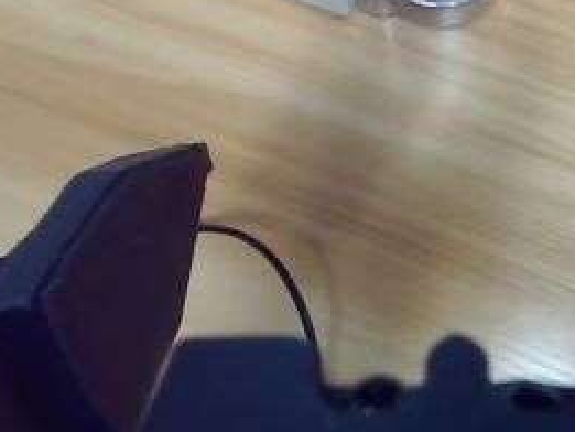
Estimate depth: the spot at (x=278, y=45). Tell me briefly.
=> The spot at (x=278, y=45) lies at roughly 333 mm from the camera.
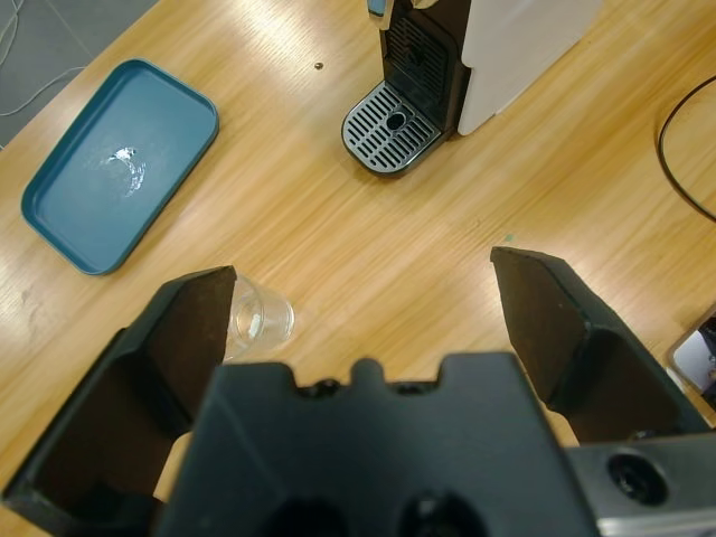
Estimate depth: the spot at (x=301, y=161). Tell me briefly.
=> The spot at (x=301, y=161) lies at roughly 357 mm from the camera.
